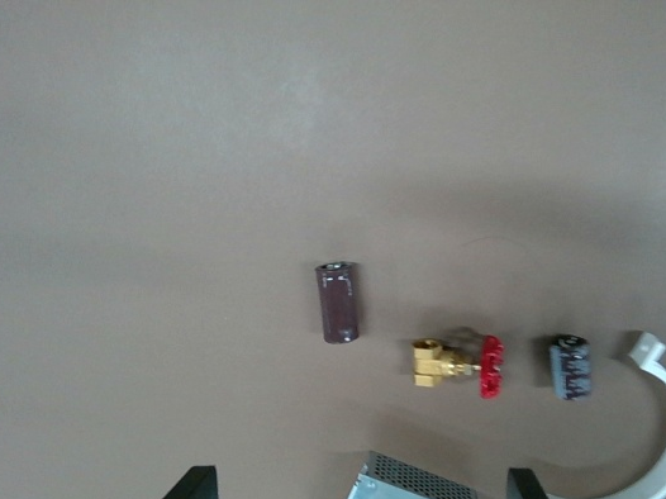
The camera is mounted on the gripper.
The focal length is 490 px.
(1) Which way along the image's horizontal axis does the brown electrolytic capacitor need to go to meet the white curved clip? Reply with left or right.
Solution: right
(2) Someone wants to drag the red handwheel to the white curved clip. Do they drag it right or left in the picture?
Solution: right
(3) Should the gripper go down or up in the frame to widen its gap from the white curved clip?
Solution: up
